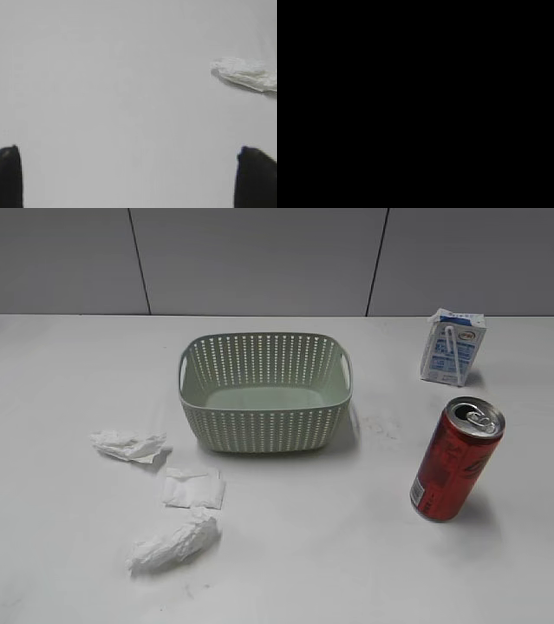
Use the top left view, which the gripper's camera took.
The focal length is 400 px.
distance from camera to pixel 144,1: 56 cm.
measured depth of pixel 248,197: 11 cm.
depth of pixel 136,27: 52 cm.
